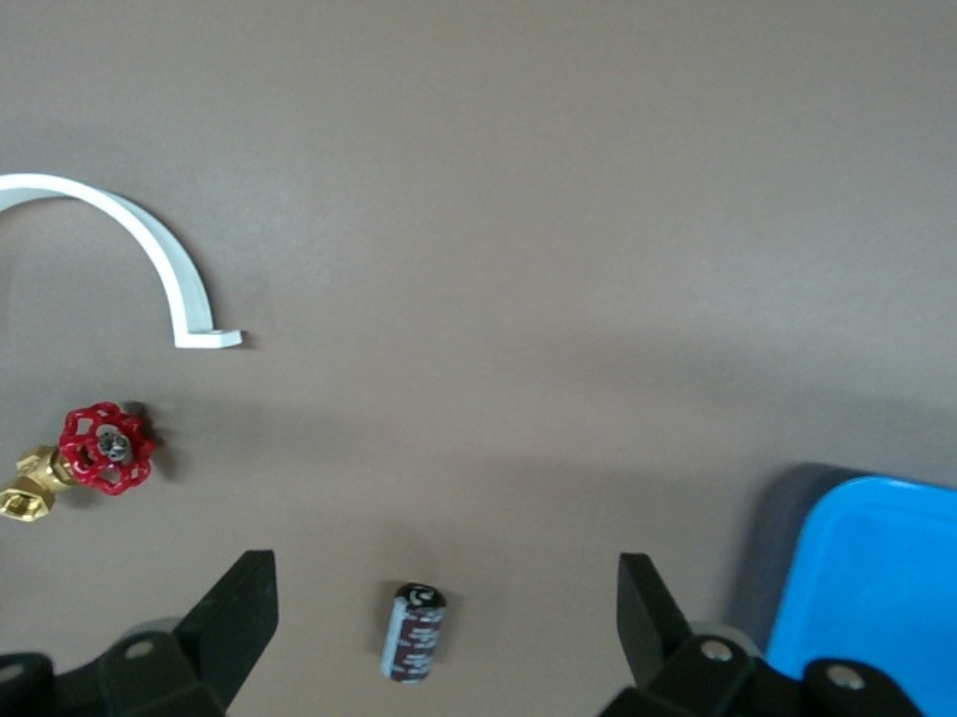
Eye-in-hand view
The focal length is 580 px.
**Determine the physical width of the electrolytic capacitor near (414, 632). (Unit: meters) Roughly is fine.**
Somewhere near 0.03 meters.

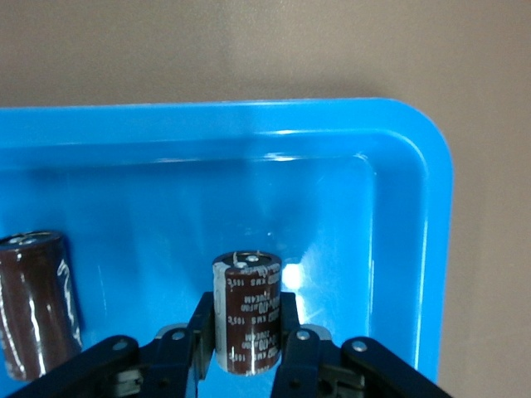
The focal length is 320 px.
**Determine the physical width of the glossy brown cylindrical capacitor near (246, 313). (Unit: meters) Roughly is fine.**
Somewhere near 0.03 meters.

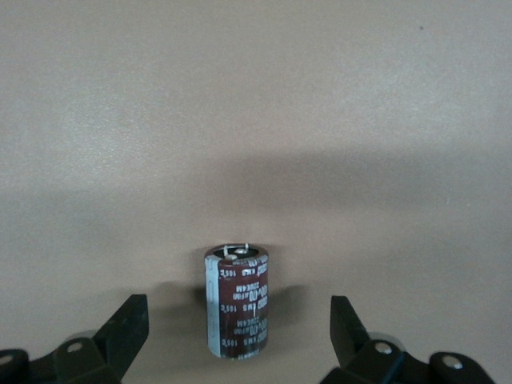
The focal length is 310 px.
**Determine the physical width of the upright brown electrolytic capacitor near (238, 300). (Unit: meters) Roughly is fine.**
Somewhere near 0.03 meters.

